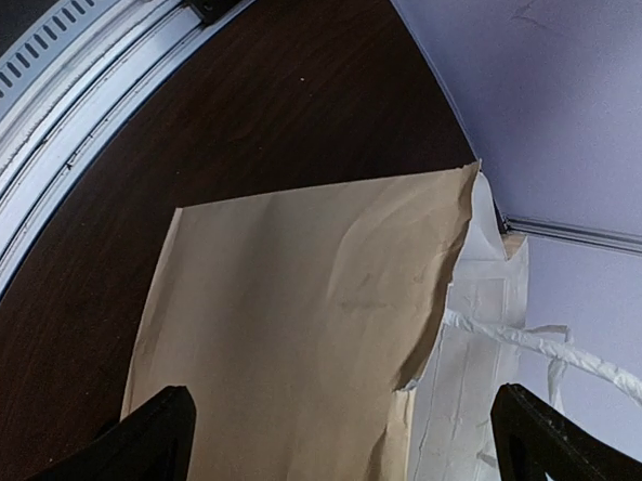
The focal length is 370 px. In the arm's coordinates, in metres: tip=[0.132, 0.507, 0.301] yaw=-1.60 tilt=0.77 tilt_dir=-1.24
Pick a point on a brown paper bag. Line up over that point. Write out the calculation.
Brown paper bag: at (343, 269)
Where the gripper would land: (135, 243)
Offset right in the image ~ 0.051 m
Offset up in the image ~ 0.019 m, after correcting for the viewing angle (in raw pixels, the point is below the landing spot)
Image right, in the arm's axes = (cos(yaw), sin(yaw)) = (cos(-1.60), sin(-1.60)) = (-0.029, -1.000)
Image up, in the arm's axes = (-sin(yaw), cos(yaw)) = (1.000, -0.029)
Move = offset right * image right + offset up * image up = 0.051 * (-0.029, -1.000) + 0.019 * (1.000, -0.029) = (0.018, -0.052) m
New position = tip + move = (0.132, 0.507) + (0.018, -0.052) = (0.150, 0.455) m
Distance to move = sqrt(0.018**2 + (-0.052)**2) = 0.055 m
Already lined up (within 0.02 m)? 0.055 >= 0.02, so no
